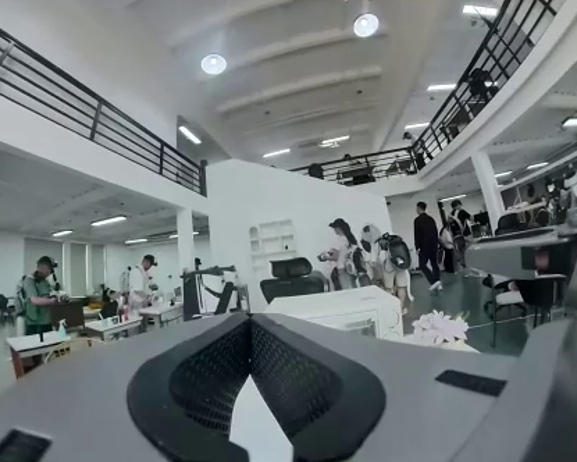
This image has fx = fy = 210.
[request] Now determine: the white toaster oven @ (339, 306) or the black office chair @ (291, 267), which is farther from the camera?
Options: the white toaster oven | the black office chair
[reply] the black office chair
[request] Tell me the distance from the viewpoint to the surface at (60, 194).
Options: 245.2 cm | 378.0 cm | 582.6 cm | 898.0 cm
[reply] 245.2 cm
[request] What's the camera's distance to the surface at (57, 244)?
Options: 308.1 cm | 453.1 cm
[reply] 453.1 cm
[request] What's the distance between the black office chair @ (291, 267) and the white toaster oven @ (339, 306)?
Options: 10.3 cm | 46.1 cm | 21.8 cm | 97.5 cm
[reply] 97.5 cm
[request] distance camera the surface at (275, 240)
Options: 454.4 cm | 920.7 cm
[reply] 454.4 cm
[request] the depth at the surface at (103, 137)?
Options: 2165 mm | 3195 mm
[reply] 2165 mm
